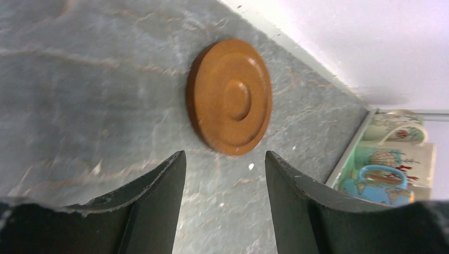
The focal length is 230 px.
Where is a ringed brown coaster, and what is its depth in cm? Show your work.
Location: (230, 101)
Edge pixels: (229, 39), (229, 154)
Apparent size = 154 - 39 = 115 px
True size ≈ 10.5 cm
Distance = focal length * true size / apparent size = 230 * 10.5 / 115 = 21.0 cm
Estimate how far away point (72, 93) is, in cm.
13.0
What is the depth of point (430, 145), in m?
0.458
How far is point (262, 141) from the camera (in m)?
0.268
